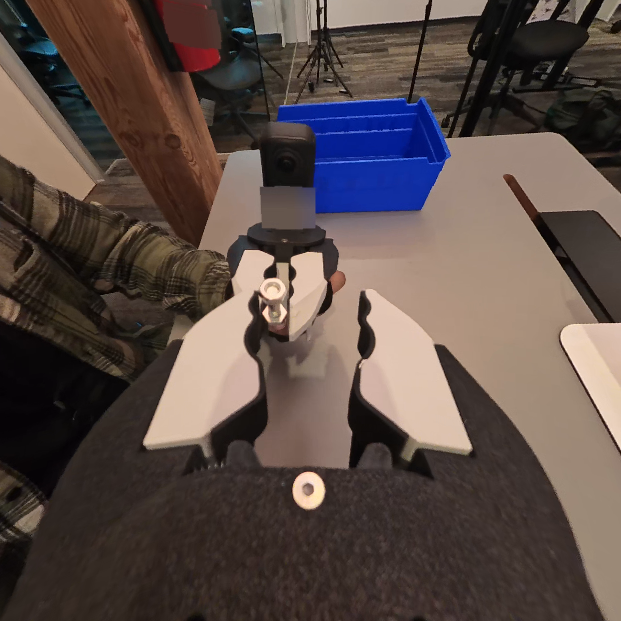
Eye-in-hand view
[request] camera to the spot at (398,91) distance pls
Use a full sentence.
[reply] Judging by eye, the spot at (398,91) is 260.4 centimeters from the camera.
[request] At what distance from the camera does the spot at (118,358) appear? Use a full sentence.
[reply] The distance between the lens and the spot at (118,358) is 38.2 centimeters.
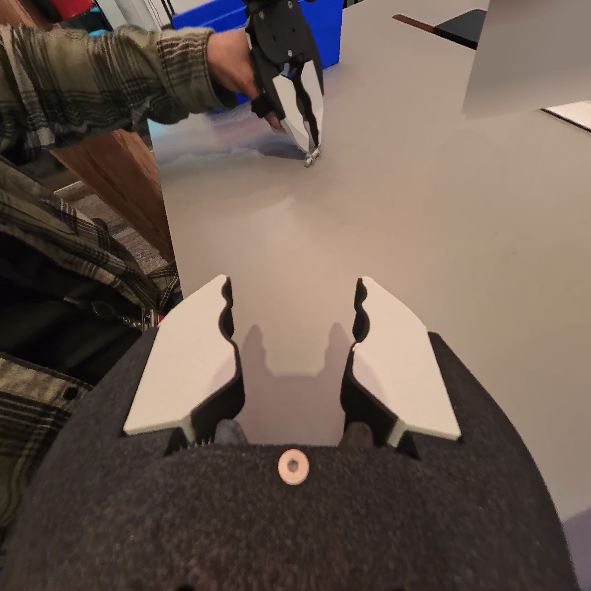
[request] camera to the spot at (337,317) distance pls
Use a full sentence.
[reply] Judging by eye, the spot at (337,317) is 24.4 centimeters from the camera.
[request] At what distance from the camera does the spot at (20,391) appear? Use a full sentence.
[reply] The distance between the lens and the spot at (20,391) is 21.5 centimeters.
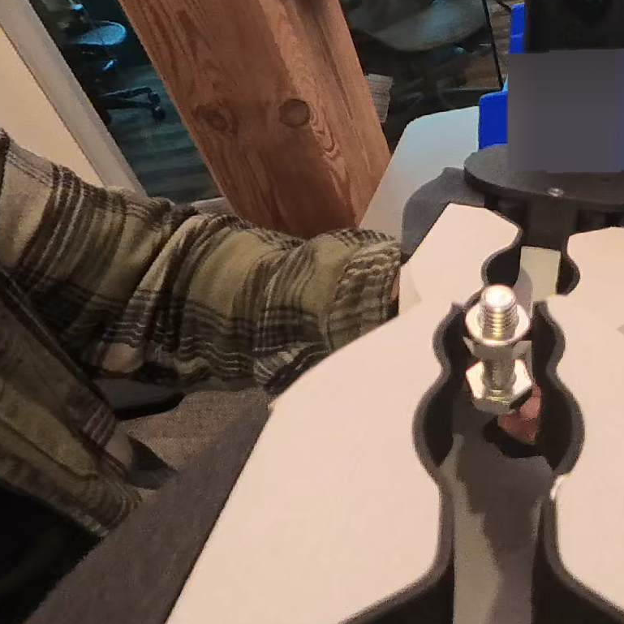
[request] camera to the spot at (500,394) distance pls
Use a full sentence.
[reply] Judging by eye, the spot at (500,394) is 13.7 centimeters from the camera.
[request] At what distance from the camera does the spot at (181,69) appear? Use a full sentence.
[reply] The distance between the lens and the spot at (181,69) is 82.5 centimeters.
